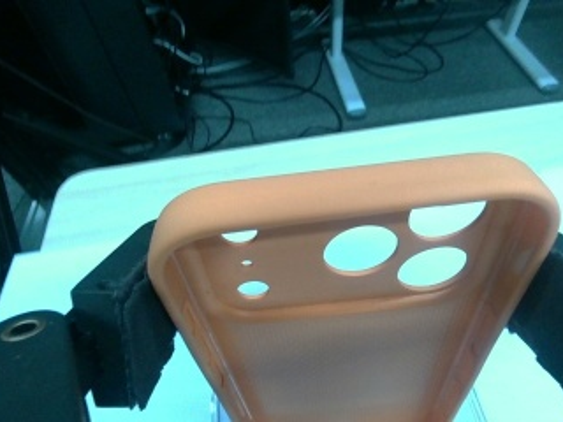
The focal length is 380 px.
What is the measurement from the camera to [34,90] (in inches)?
40.71

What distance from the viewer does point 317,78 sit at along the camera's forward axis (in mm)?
1482

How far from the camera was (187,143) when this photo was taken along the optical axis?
1339 mm

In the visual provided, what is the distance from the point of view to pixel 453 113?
1.31 meters

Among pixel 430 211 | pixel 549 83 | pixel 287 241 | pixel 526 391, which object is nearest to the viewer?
pixel 287 241

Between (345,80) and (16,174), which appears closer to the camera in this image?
(16,174)

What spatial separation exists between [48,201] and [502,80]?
62.97 inches

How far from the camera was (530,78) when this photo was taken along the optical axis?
1.36 m

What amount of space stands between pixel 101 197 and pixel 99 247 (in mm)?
70

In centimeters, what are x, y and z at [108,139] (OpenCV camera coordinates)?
(-52.3, -21.6, 119.3)

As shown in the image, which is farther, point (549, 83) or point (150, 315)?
point (549, 83)

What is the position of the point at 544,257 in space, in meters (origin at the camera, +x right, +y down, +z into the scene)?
(0.049, 0.009, 0.067)

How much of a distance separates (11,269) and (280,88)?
51.29 inches

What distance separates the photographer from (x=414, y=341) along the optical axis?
92 millimetres

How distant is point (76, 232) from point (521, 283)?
325 millimetres

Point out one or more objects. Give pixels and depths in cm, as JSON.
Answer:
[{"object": "orange phone case", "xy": [358, 291], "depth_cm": 8.2}]

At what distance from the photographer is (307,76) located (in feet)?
4.91

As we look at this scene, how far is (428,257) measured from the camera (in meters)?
0.26
